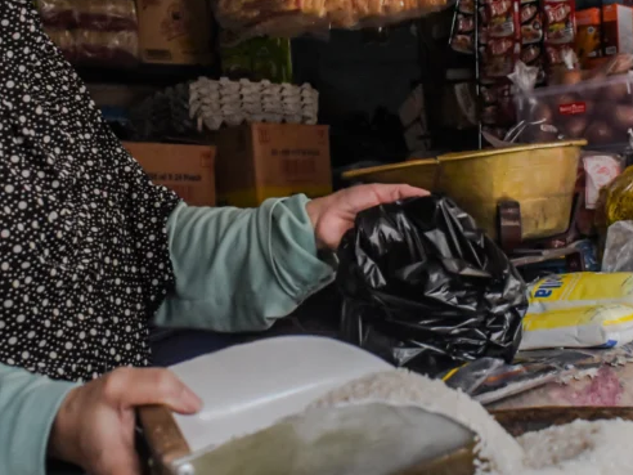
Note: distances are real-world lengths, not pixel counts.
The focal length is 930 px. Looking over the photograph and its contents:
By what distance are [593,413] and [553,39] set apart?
8.42 feet

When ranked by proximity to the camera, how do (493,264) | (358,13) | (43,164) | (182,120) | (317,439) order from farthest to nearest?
(182,120) → (358,13) → (493,264) → (43,164) → (317,439)

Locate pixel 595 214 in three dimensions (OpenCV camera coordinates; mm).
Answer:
(790, -66, 2599)

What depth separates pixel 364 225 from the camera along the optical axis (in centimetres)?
156

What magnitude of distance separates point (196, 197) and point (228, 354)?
2.37 meters

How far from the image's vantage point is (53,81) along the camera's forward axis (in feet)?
4.61

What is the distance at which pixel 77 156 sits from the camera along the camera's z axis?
4.66 ft

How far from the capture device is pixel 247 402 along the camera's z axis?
2.56 feet

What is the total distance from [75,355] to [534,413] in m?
0.62

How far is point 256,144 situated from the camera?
3.27 metres

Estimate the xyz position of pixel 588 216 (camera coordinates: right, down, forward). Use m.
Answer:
(0.78, -0.06, 2.62)

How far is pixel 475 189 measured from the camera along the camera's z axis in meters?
2.14

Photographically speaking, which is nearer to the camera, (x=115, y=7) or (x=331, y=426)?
(x=331, y=426)

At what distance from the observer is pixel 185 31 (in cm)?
368

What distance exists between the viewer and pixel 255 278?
1605 mm

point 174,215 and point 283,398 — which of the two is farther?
point 174,215

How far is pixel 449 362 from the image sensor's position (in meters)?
1.57

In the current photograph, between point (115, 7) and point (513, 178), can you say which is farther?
point (115, 7)

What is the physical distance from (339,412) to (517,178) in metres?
1.46

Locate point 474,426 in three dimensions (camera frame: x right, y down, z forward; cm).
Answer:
(14, 17, 84)

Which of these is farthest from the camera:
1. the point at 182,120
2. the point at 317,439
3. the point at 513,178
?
the point at 182,120

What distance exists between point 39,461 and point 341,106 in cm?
334

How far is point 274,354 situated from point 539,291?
1114 millimetres
